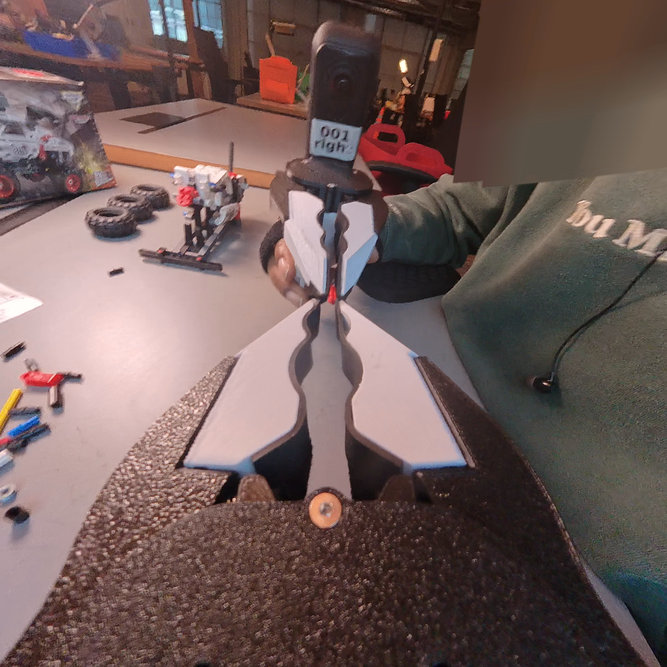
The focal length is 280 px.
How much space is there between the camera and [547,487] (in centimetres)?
20.3

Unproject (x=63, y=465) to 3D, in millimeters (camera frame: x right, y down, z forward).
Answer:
(-171, 84, 177)

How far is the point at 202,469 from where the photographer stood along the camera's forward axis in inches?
2.49

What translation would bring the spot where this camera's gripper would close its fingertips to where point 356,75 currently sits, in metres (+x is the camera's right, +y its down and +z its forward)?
(0.016, -0.160, 0.036)

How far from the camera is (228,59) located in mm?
4332

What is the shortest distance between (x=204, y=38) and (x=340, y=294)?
3.51 metres

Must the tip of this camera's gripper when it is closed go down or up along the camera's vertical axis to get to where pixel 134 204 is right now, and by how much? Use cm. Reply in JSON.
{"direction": "up", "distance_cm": 17.6}

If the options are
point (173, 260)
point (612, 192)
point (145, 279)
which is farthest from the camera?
point (173, 260)

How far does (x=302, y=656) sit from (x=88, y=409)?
0.802 ft

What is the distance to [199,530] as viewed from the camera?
0.162 feet

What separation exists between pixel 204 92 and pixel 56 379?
500.9 cm

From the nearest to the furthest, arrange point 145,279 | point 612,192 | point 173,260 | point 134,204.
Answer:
1. point 612,192
2. point 145,279
3. point 173,260
4. point 134,204

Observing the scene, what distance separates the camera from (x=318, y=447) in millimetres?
214

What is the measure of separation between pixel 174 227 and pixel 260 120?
3.455 ft

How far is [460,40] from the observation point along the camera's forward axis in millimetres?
4610

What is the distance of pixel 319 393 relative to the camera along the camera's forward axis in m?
0.25

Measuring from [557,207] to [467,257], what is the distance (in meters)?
0.22

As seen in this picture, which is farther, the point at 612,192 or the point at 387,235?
the point at 387,235

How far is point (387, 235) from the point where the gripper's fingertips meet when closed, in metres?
0.26

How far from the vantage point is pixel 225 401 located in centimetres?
7.9

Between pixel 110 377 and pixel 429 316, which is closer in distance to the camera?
pixel 110 377

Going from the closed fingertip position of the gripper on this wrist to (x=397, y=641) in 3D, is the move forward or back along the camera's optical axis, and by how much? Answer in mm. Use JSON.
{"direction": "back", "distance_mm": 114}

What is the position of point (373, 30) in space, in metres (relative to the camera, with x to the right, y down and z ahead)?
(0.606, -4.580, 4.228)

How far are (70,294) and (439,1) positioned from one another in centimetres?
634.4

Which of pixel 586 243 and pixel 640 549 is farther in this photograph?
pixel 586 243

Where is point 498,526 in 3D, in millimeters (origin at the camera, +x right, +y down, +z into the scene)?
(32, 37, 54)

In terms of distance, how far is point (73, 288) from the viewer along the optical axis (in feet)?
0.97
